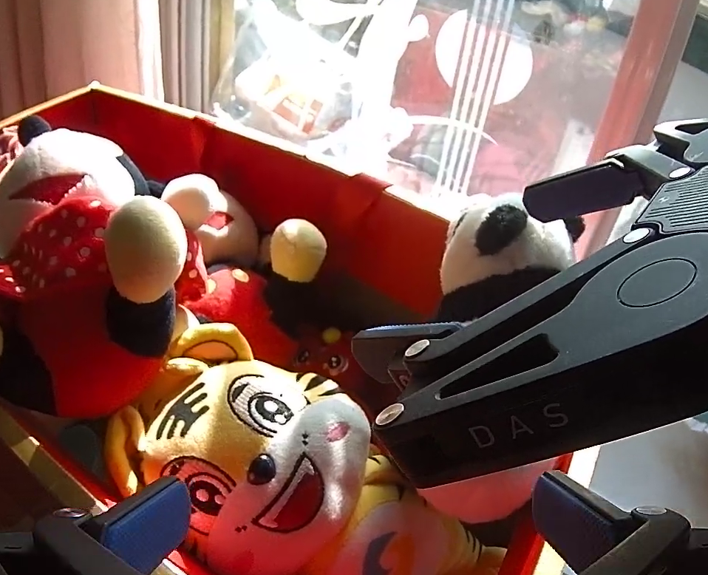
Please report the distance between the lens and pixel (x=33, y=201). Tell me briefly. The camera's distance to pixel (x=33, y=201) comes out to 23.1 centimetres.
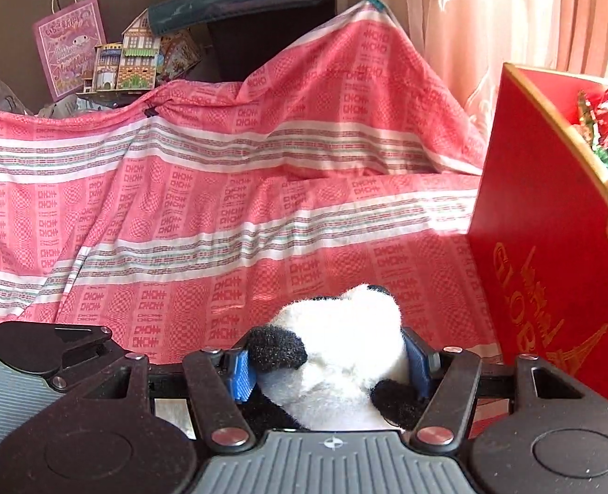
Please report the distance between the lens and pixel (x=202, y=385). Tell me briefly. The camera's distance to pixel (x=202, y=385) comes out to 7.6 centimetres.
